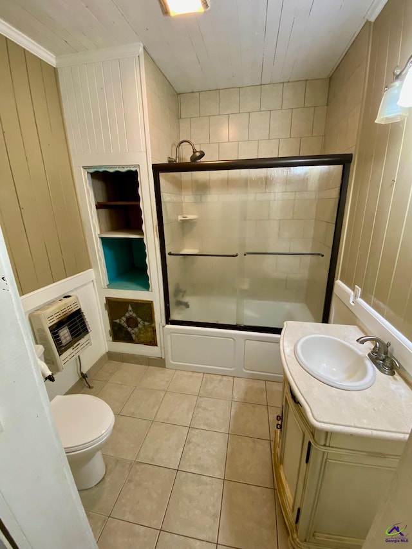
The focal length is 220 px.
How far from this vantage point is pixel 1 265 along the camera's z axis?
537 mm

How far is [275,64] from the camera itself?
5.87 ft

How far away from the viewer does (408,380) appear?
0.93 metres

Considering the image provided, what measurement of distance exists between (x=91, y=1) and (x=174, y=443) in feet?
8.56

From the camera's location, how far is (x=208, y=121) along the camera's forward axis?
2.30 meters

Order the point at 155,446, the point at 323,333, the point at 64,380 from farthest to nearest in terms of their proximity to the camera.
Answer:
the point at 64,380 > the point at 155,446 > the point at 323,333

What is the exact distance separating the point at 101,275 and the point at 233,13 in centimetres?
203

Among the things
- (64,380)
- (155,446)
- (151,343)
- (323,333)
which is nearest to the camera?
(323,333)

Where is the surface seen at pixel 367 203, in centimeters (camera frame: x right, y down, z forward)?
(97, -42, 134)

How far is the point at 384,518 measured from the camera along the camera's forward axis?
0.52 m

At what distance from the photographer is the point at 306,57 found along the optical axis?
1.70 metres

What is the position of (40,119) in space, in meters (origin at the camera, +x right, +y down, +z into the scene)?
(-1.13, -1.06, 1.53)

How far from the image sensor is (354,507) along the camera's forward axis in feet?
2.91

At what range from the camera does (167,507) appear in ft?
3.89

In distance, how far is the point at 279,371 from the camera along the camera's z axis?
78.5 inches

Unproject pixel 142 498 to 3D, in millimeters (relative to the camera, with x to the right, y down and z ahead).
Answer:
(-346, 1223, 1225)

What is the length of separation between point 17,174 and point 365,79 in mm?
2233

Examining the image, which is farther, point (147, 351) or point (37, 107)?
point (147, 351)

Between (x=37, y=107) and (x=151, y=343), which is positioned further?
(x=151, y=343)

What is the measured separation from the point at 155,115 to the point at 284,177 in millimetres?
1262

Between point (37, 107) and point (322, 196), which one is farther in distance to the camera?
point (322, 196)

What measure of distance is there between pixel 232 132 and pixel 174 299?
1795 millimetres

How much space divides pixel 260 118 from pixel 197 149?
68 centimetres
